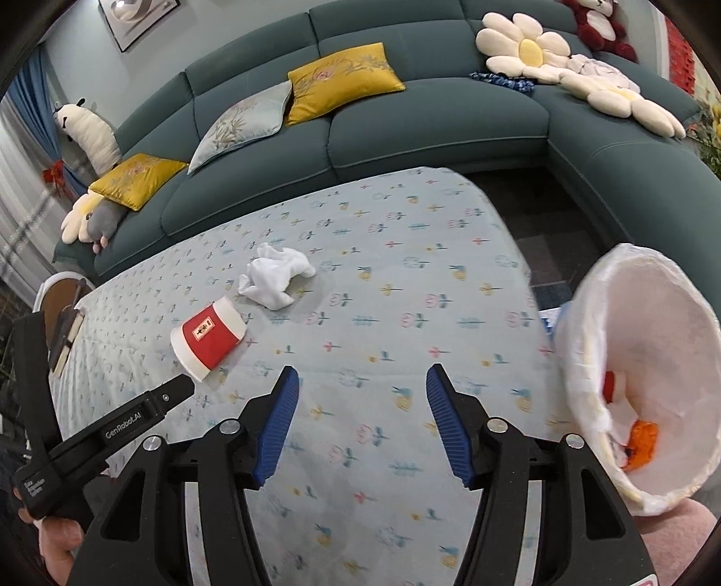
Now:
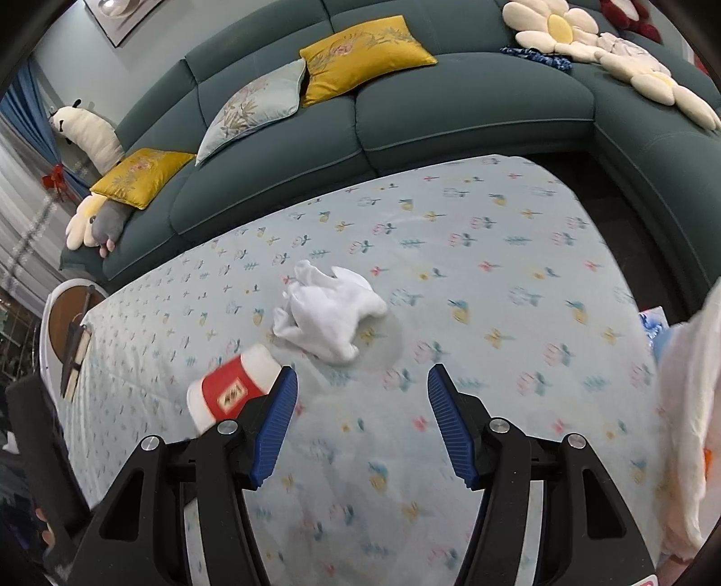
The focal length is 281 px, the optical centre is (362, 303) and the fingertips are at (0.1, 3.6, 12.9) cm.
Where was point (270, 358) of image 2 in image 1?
[234, 308]
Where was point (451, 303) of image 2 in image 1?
[360, 268]
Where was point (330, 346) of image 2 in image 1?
[273, 295]
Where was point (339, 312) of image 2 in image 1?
[278, 269]
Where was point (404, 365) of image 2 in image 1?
[322, 309]
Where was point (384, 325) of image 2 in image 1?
[312, 284]
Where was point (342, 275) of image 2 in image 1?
[288, 251]
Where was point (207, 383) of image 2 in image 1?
[187, 325]
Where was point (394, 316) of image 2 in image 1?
[320, 278]
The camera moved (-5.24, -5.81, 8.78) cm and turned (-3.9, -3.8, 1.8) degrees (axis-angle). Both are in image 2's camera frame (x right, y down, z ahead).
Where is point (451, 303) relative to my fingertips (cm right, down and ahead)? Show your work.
In image 1: (360, 268)
Lens distortion: small
With the camera's turn undone = (360, 268) rotated by (3.9, 3.8, -1.8) degrees = (377, 248)
Disparity in x = 377 − 451 = -74 px
Pixels from centre = 377 − 362 = 15 px
Depth = (focal length × move right − pixels from centre × move ahead) ÷ disparity = (281 × (-5.24) − 15 × 8.78) ÷ (-74) = (-1472.44 − 131.7) ÷ (-74) = -1604.14 ÷ (-74) = 21.7 cm
Right of the camera ≈ 7.1 cm
Down from the camera ≈ 0.0 cm
From the fingertips = (right, down, depth) − fingertips = (7.1, 0.0, 21.7) − (0.1, 3.6, 12.9) = (7.0, -3.6, 8.8) cm
If I closed now, would that point be between the fingertips? no
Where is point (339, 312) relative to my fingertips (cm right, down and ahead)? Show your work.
In image 1: (278, 269)
Lens distortion: small
With the camera's turn undone = (278, 269) rotated by (3.9, 3.8, -1.8) degrees = (296, 253)
Disparity in y = 253 − 312 = -59 px
Pixels from centre = 253 − 303 = -50 px
Depth = (focal length × move down − pixels from centre × move ahead) ÷ disparity = (281 × (-5.81) − (-50) × 8.78) ÷ (-59) = (-1632.61 − (-439)) ÷ (-59) = -1193.61 ÷ (-59) = 20.2 cm
Right of the camera = (x − centre x) × depth ÷ focal length = (339 − 362) × 20.2 ÷ 281 = -1.7 cm
Down from the camera = (y − centre y) × depth ÷ focal length = (312 − 303) × 20.2 ÷ 281 = 0.6 cm
From the fingertips = (right, down, depth) − fingertips = (-1.7, 0.6, 20.2) − (0.1, 3.6, 12.9) = (-1.8, -3.0, 7.3) cm
If I closed now, would that point be between the fingertips? no
